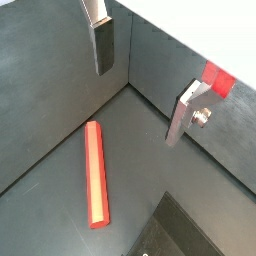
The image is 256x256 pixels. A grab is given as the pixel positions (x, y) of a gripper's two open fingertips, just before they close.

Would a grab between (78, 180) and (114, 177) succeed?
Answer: Yes

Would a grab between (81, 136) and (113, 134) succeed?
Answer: No

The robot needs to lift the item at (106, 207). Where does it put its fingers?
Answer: [[81, 175], [110, 168]]

